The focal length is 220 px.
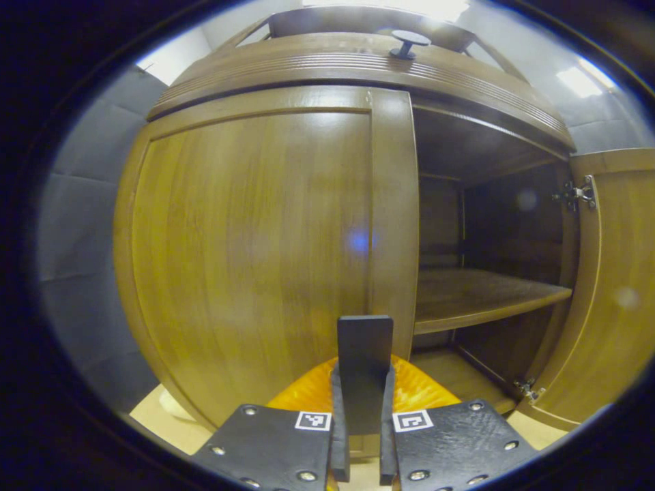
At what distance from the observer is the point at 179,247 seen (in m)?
0.160

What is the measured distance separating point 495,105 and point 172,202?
1.195ft

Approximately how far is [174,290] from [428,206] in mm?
578

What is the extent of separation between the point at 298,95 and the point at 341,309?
0.686ft

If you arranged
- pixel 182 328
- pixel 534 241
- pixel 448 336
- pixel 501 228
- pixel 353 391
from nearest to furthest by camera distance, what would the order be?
1. pixel 353 391
2. pixel 182 328
3. pixel 534 241
4. pixel 501 228
5. pixel 448 336

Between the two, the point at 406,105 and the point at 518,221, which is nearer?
the point at 406,105

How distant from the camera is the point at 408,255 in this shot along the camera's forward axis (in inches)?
5.96

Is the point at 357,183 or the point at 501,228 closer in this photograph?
the point at 357,183

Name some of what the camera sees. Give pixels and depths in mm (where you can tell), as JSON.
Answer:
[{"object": "round black knob", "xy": [406, 40]}, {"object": "shelf", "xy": [478, 296], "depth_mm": 236}, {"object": "black bar handle", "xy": [365, 369], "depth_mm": 120}]

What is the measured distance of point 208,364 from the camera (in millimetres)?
165

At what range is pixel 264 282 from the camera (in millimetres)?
158

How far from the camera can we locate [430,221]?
0.532 m

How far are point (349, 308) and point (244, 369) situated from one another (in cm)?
12.5

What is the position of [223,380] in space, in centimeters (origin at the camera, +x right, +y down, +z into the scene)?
(-11.4, 15.5, 16.5)

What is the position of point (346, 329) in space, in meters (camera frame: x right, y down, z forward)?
(0.010, 0.058, 0.124)

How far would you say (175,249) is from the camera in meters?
0.160

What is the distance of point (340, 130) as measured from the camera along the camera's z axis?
0.152 metres

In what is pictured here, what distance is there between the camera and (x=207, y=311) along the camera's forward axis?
161 mm
